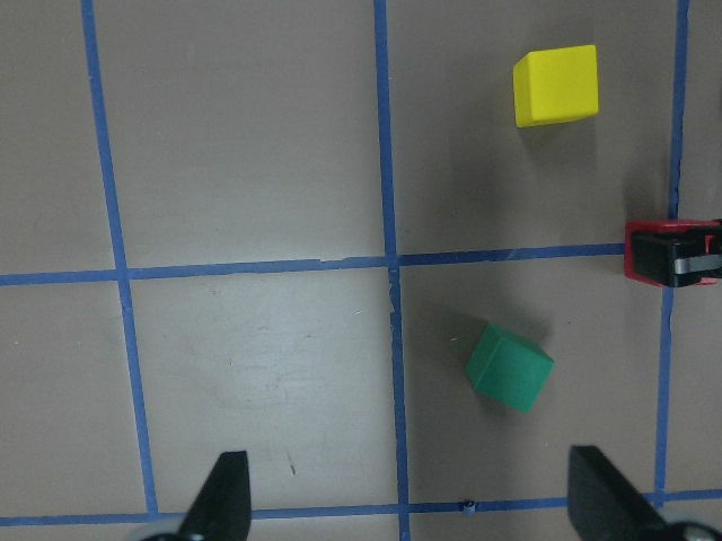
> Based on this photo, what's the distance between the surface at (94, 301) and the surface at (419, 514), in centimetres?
Straight line: 36.0 cm.
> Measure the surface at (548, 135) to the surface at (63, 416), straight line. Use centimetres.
My estimate is 50.4 cm.
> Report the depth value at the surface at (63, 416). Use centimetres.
The camera is 48.8 cm from the surface at (63, 416).
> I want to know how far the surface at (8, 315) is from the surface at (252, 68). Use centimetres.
Just about 31.2 cm.
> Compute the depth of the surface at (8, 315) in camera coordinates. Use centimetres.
Approximately 47.2 cm.
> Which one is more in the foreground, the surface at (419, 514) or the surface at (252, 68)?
I'd say the surface at (252, 68).
